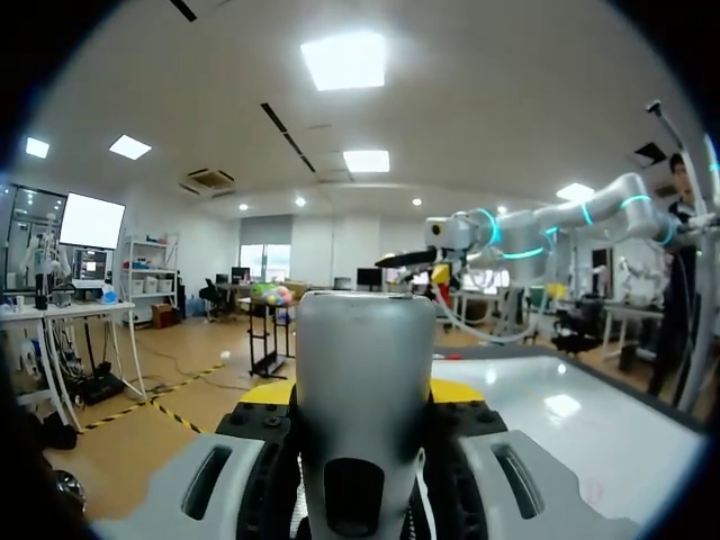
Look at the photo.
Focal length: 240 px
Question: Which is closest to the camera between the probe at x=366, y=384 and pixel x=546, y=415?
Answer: The probe at x=366, y=384

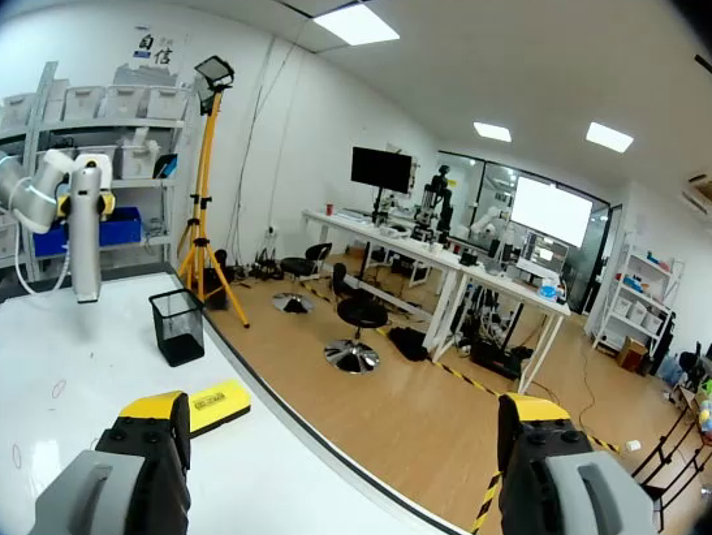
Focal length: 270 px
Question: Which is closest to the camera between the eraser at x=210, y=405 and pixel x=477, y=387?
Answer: The eraser at x=210, y=405

